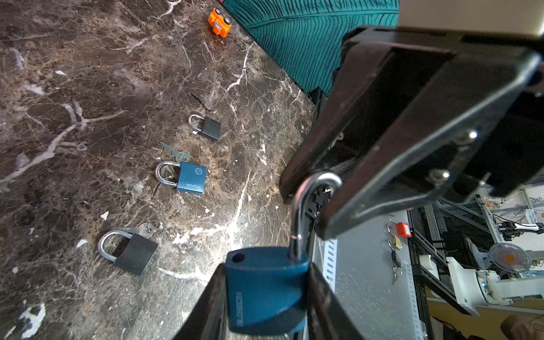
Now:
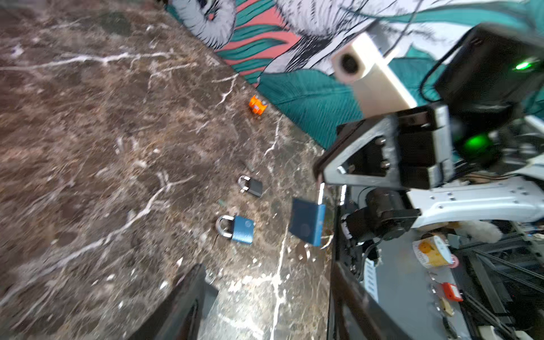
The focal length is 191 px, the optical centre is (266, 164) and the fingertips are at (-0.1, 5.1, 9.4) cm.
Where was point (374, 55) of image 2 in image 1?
out of view
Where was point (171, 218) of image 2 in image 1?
[89, 164]
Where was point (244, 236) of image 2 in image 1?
[193, 184]
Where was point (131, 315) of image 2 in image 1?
[33, 279]
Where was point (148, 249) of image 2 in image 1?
[54, 203]
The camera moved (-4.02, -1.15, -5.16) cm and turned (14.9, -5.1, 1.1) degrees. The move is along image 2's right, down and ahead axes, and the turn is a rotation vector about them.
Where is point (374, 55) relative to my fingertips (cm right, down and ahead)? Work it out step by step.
Same point in image 1: out of view, so can't triangulate
Depth ≈ 17.1 cm
Right of the camera ≈ 9.8 cm
Down from the camera ≈ -9.1 cm
From the fingertips = (right, down, depth) − fingertips = (9.8, -9.1, 17.1) − (-0.1, 5.1, 9.4) = (9.9, -14.2, 7.7) cm
Between the fingers? no
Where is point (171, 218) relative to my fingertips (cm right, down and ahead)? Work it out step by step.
Same point in image 1: (89, 164)
Lens distortion: small
Without the rotation = (89, 164) rotated by (-14.9, 5.1, -1.1) degrees = (113, 216)
Shift in x = 113 − 171 = -58 px
Pixels from centre = 113 − 266 = -153 px
Depth = (focal length × move right − pixels from centre × move ahead) ÷ shift = (191 × (-4.02) − (-153) × (-5.16)) ÷ (-58) = (-767.82 − 789.48) ÷ (-58) = -1557.3 ÷ (-58) = 26.8 cm
Right of the camera ≈ -13.4 cm
Down from the camera ≈ 7.2 cm
From the fingertips = (right, down, depth) − fingertips = (-13.4, 7.2, 26.8) − (-0.1, 5.1, 9.4) = (-13.3, 2.1, 17.4) cm
Between the fingers? no
